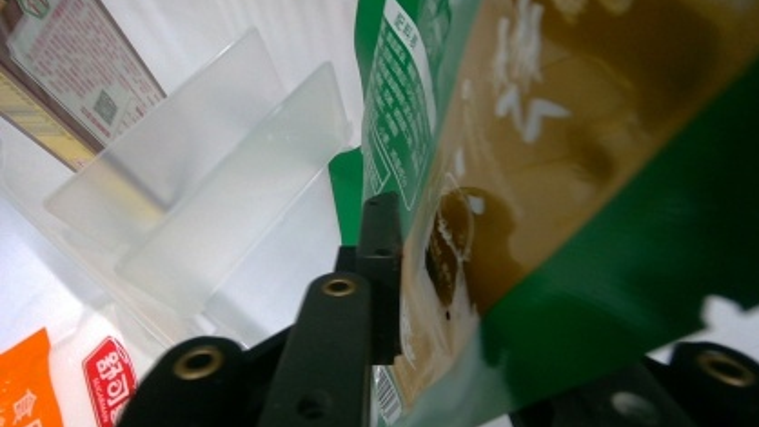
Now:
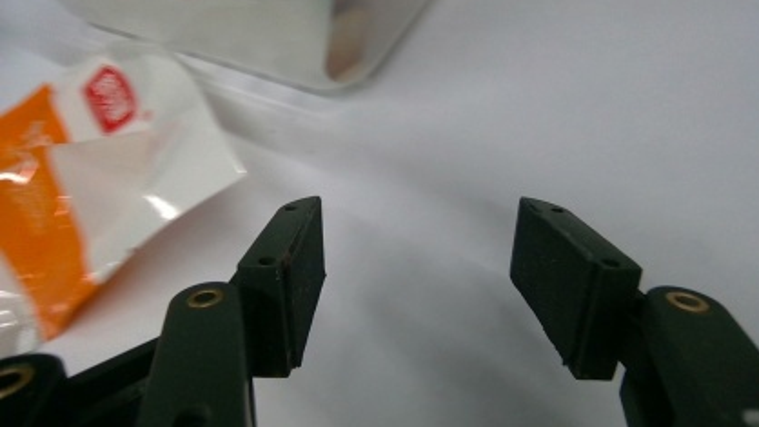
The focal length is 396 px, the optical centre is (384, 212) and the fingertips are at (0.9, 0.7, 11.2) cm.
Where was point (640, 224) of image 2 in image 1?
out of view
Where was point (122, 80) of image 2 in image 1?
[124, 363]
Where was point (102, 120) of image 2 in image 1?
[106, 424]
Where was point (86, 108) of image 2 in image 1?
[88, 395]
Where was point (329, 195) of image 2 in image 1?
out of view
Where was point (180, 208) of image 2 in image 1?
out of view
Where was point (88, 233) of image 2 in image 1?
out of view
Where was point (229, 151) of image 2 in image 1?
out of view
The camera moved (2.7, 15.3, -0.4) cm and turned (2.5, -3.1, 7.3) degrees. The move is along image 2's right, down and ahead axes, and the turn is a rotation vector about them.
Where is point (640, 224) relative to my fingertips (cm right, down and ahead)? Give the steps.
Match in image 1: out of view, so can't triangulate
Depth by eye ≈ 11.8 cm
Right of the camera = (x − centre x) × depth / focal length = (640 − 384) × 11.8 / 396 = 7.6 cm
Down from the camera = (y − centre y) × depth / focal length = (224 − 212) × 11.8 / 396 = 0.4 cm
Offset = (right, down, depth) − fingertips = (7.6, 0.4, 11.8) − (0.9, 0.7, 11.2) = (6.7, -0.3, 0.6) cm
Is that point where the fingertips would close? no
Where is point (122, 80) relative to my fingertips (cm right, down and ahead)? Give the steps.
Match in image 1: (124, 363)
Lens distortion: small
Without the rotation = (124, 363) rotated by (-2.5, 3.1, -7.3) degrees = (171, 408)
Disparity in y = 408 − 80 = 328 px
Pixels from centre = 408 − 212 = 196 px
Depth = (focal length × move down − pixels from centre × move ahead) / disparity = (396 × 15.3 − 196 × (-0.4)) / 328 = (6058.8 − (-78.4)) / 328 = 6137.2 / 328 = 18.7 cm
Right of the camera = (x − centre x) × depth / focal length = (122 − 384) × 18.7 / 396 = -12.4 cm
Down from the camera = (y − centre y) × depth / focal length = (80 − 212) × 18.7 / 396 = -6.2 cm
Offset = (right, down, depth) − fingertips = (-12.4, -6.2, 18.7) − (0.9, 0.7, 11.2) = (-13.3, -6.9, 7.5) cm
Is that point where the fingertips would close? no
